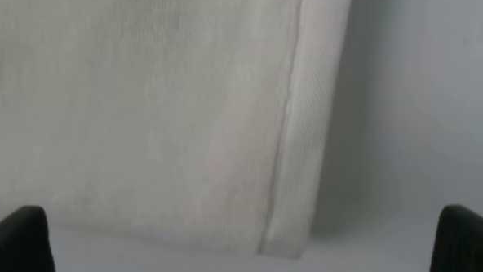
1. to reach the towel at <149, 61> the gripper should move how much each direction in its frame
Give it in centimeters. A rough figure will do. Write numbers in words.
left three centimetres, up one centimetre, forward ten centimetres
